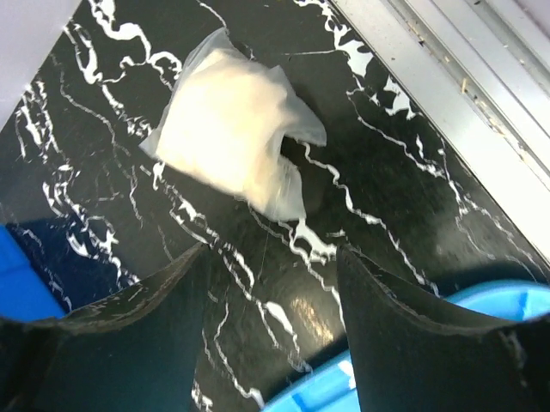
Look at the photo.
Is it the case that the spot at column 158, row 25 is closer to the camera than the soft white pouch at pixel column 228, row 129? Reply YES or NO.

NO

